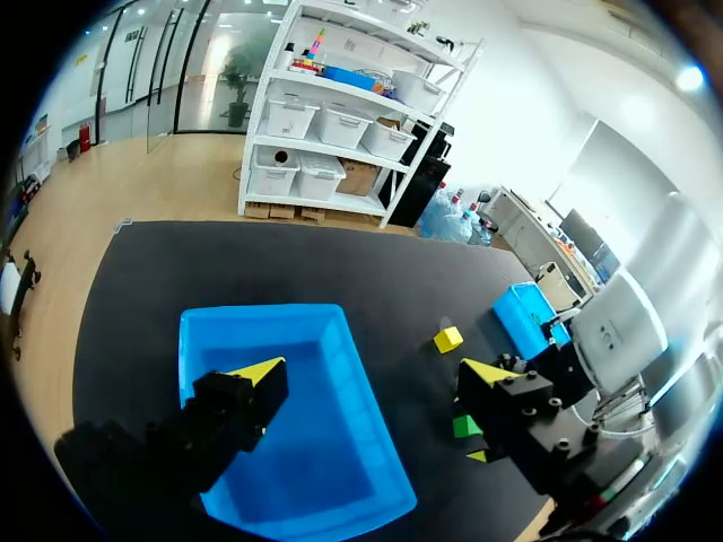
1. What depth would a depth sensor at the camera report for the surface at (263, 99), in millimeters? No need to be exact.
about 898 millimeters
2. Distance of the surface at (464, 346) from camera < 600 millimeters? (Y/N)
Y
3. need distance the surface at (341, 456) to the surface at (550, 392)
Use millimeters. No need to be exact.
about 235 millimeters
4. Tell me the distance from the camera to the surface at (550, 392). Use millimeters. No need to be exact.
about 57 millimeters
